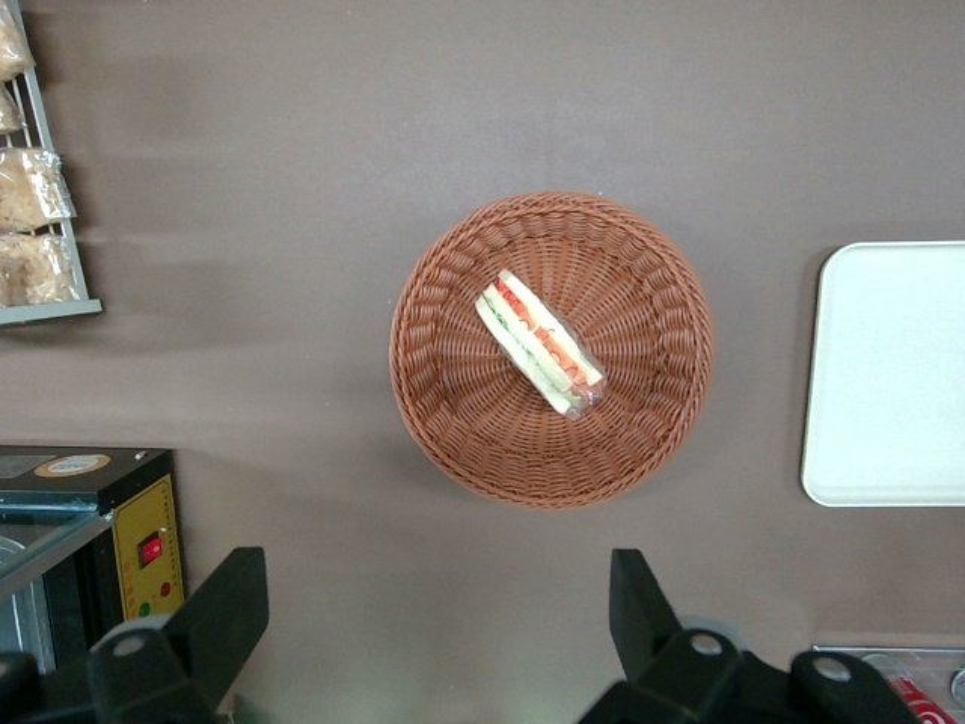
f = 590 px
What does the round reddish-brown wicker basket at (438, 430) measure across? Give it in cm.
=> roughly 28.9 cm
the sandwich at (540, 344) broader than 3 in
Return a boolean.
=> false
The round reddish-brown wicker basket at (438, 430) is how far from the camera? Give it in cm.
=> roughly 56.1 cm
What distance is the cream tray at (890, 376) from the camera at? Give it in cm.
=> roughly 57.4 cm
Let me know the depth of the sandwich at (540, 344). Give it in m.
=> roughly 0.481 m
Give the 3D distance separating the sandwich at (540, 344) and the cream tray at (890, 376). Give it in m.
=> roughly 0.368 m
